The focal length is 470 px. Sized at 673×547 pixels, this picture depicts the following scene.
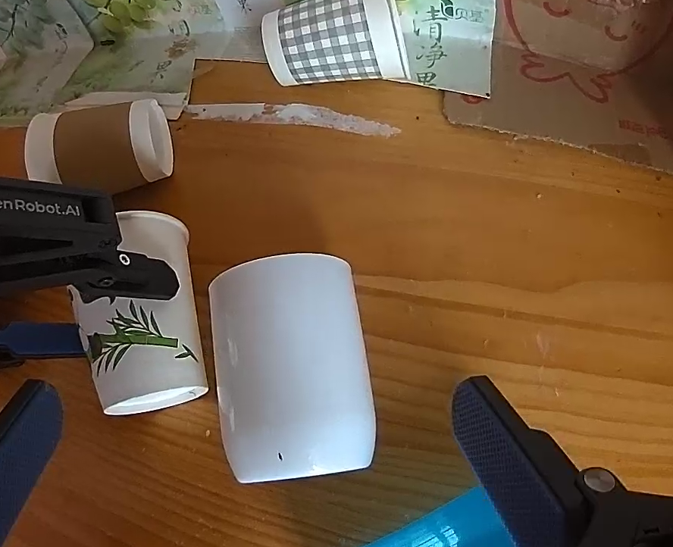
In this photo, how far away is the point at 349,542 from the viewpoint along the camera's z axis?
0.189m

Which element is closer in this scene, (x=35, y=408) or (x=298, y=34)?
(x=35, y=408)

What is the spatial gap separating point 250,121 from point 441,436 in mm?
225

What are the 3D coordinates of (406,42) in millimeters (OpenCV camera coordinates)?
(55, -162, 302)

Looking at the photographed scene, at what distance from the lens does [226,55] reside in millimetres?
328

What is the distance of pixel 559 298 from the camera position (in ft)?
0.731

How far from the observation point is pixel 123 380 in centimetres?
18.1

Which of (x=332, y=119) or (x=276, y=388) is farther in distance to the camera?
(x=332, y=119)

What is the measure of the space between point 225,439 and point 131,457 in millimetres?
76

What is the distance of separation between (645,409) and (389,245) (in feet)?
0.541

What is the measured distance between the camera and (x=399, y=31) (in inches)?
9.29

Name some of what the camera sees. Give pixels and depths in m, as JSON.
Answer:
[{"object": "white cup", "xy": [290, 367], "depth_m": 0.172}]

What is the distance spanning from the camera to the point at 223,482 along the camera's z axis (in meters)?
0.207

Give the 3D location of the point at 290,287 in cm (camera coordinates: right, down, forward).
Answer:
(-1.8, 0.6, 18.4)

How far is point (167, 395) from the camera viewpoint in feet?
0.629

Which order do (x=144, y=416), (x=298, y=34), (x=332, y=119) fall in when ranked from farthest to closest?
(x=332, y=119) → (x=298, y=34) → (x=144, y=416)

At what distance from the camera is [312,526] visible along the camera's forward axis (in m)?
0.195

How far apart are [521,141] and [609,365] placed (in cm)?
14.0
